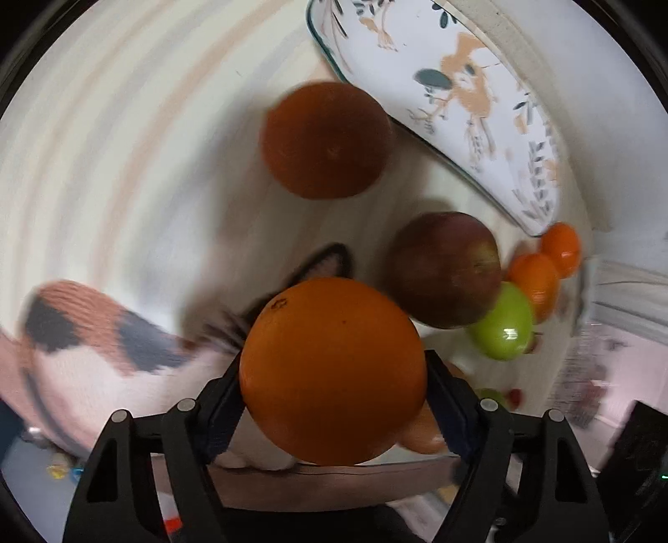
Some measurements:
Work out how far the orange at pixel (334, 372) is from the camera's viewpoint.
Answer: 7 centimetres
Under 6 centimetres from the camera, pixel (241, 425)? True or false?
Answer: False
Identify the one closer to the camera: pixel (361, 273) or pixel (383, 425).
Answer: Pixel (383, 425)
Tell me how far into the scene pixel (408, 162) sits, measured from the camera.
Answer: 13 centimetres
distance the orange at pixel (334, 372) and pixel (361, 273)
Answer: 7 centimetres
